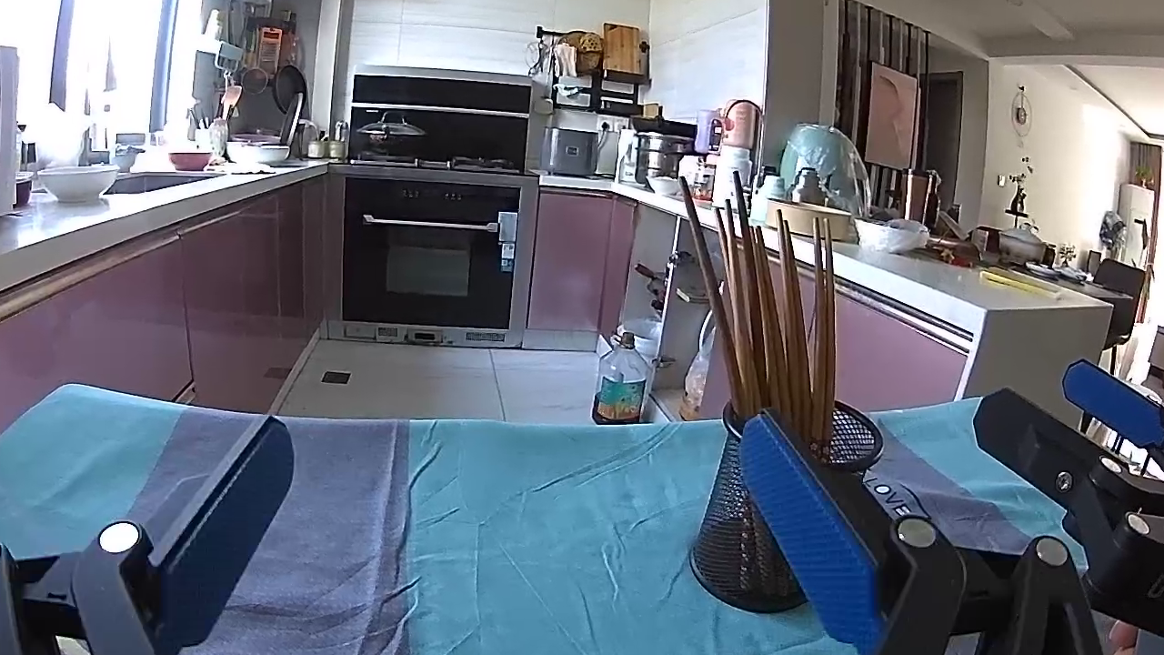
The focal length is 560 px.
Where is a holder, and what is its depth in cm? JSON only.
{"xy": [735, 540], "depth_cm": 24.9}
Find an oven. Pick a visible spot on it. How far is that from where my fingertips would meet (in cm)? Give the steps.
Where the fingertips would meet: at (515, 405), depth ≈ 13.1 cm
Oven: at (434, 264), depth ≈ 247.1 cm
Forward = object depth - fingertip depth = 247.1 - 13.1 = 234.0 cm
Right of the fingertips ≈ -36.7 cm
Down from the fingertips ≈ -1.2 cm
Distance = √(forward² + right² + down²) = √(234.0² + (-36.7)² + (-1.2)²) = 236.9 cm
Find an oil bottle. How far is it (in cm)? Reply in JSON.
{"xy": [620, 382], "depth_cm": 185.7}
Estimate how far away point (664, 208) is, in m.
1.872
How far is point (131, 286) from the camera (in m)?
0.759
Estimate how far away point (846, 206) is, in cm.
154.7
